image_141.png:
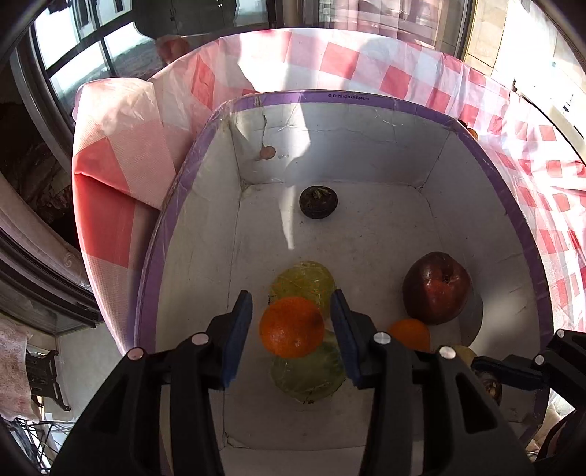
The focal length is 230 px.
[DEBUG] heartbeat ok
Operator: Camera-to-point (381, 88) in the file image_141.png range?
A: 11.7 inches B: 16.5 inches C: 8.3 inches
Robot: A
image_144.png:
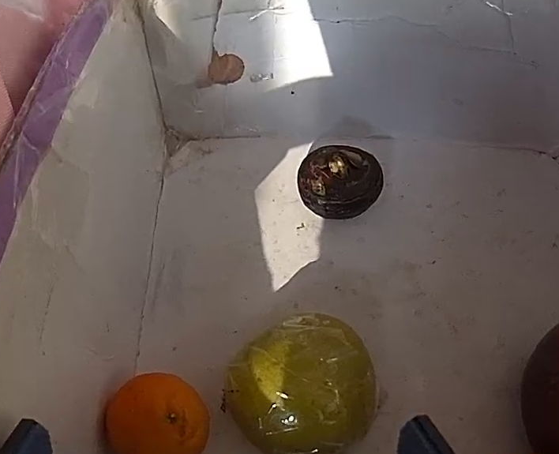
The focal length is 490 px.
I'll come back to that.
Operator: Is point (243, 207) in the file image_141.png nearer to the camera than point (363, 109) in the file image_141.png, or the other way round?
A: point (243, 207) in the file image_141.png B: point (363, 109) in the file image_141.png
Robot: B
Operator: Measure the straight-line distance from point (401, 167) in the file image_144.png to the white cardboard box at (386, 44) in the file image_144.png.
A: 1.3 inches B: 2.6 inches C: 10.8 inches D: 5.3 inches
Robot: B
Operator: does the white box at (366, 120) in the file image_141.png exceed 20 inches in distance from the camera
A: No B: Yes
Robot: A
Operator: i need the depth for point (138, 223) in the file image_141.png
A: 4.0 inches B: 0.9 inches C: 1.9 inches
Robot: A
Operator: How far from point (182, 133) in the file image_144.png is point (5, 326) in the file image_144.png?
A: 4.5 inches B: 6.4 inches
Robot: B
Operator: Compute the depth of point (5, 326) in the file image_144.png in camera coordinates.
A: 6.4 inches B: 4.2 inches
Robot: B
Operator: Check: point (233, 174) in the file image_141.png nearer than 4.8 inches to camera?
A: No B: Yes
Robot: A
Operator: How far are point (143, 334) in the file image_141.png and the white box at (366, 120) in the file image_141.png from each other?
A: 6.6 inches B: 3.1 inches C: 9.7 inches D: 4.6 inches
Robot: C
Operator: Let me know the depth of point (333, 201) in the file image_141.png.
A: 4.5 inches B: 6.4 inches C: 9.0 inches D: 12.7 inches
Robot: C
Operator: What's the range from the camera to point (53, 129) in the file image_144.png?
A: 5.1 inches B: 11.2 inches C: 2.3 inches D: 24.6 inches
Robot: A
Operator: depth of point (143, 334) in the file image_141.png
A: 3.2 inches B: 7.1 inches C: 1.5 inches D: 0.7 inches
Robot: A
